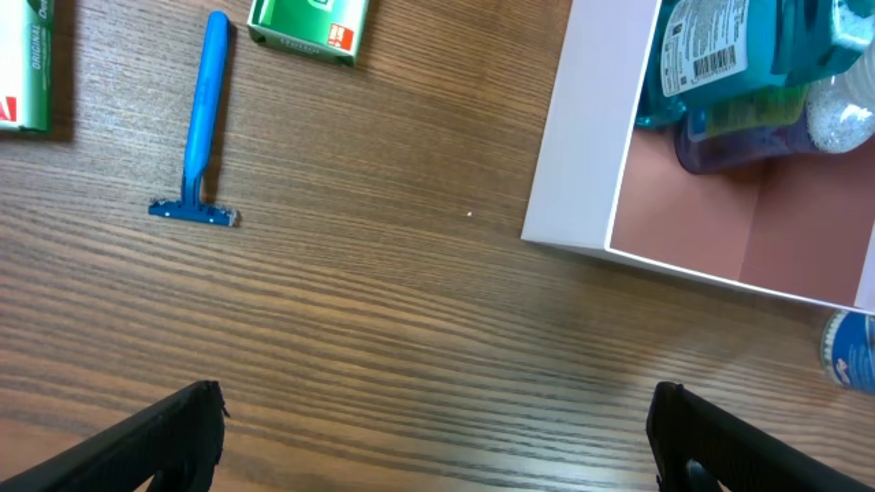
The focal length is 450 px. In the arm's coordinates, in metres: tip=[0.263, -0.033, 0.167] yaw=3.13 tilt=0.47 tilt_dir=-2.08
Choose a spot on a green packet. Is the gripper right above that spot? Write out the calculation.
Green packet: pixel (29, 34)
Where the gripper would land: (365, 287)
Gap right in the picture ≈ -0.158 m
Gap up in the picture ≈ 0.126 m
Picture right, in the arm's axes = (cos(yaw), sin(yaw)) = (cos(3.13), sin(3.13)) = (-1.000, 0.012)
Picture up, in the arm's axes = (-sin(yaw), cos(yaw)) = (-0.012, -1.000)
Move = gap right × picture right + gap up × picture up = -0.158 × (-1.000, 0.012) + 0.126 × (-0.012, -1.000) = (0.156, -0.128) m
Target = tip + move = (0.263, -0.033) + (0.156, -0.128) = (0.419, -0.161) m
Distance to move = √(0.156² + (-0.128)²) = 0.202 m
Lined up (within 0.02 m)? 0.202 ≥ 0.02, so no
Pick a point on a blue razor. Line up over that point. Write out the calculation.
Blue razor: pixel (186, 209)
Where the gripper would land: (365, 287)
Gap right in the picture ≈ -0.097 m
Gap up in the picture ≈ 0.046 m
Picture right, in the arm's axes = (cos(yaw), sin(yaw)) = (cos(3.13), sin(3.13)) = (-1.000, 0.012)
Picture up, in the arm's axes = (-sin(yaw), cos(yaw)) = (-0.012, -1.000)
Move = gap right × picture right + gap up × picture up = -0.097 × (-1.000, 0.012) + 0.046 × (-0.012, -1.000) = (0.096, -0.047) m
Target = tip + move = (0.263, -0.033) + (0.096, -0.047) = (0.359, -0.080) m
Distance to move = √(0.096² + (-0.047)²) = 0.107 m
Lined up already (within 0.02 m)? 0.107 ≥ 0.02, so no
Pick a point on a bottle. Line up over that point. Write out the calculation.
Bottle: pixel (736, 47)
Where the gripper would land: (365, 287)
Gap right in the picture ≈ 0.176 m
Gap up in the picture ≈ 0.130 m
Picture right, in the arm's axes = (cos(yaw), sin(yaw)) = (cos(3.13), sin(3.13)) = (-1.000, 0.012)
Picture up, in the arm's axes = (-sin(yaw), cos(yaw)) = (-0.012, -1.000)
Move = gap right × picture right + gap up × picture up = 0.176 × (-1.000, 0.012) + 0.130 × (-0.012, -1.000) = (-0.178, -0.128) m
Target = tip + move = (0.263, -0.033) + (-0.178, -0.128) = (0.085, -0.161) m
Distance to move = √((-0.178)² + (-0.128)²) = 0.219 m
Lined up already (within 0.02 m)? 0.219 ≥ 0.02, so no
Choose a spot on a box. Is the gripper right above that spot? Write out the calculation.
Box: pixel (315, 28)
Where the gripper would land: (365, 287)
Gap right in the picture ≈ -0.029 m
Gap up in the picture ≈ 0.142 m
Picture right, in the arm's axes = (cos(yaw), sin(yaw)) = (cos(3.13), sin(3.13)) = (-1.000, 0.012)
Picture up, in the arm's axes = (-sin(yaw), cos(yaw)) = (-0.012, -1.000)
Move = gap right × picture right + gap up × picture up = -0.029 × (-1.000, 0.012) + 0.142 × (-0.012, -1.000) = (0.027, -0.142) m
Target = tip + move = (0.263, -0.033) + (0.027, -0.142) = (0.290, -0.175) m
Distance to move = √(0.027² + (-0.142)²) = 0.145 m
Lined up (within 0.02 m)? 0.145 ≥ 0.02, so no
